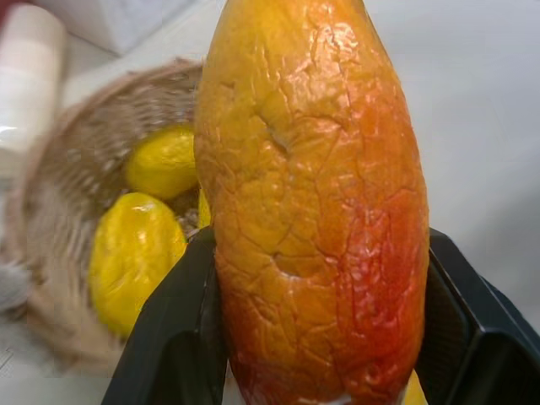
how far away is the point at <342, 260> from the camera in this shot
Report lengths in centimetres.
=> The depth is 5.6cm.
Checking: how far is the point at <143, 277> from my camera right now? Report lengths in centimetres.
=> About 19.8cm from the camera.
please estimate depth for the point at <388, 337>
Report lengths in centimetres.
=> Estimated at 5.7cm.
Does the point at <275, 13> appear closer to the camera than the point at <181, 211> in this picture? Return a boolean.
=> True
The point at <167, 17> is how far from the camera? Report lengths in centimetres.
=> I'd estimate 39.4cm.
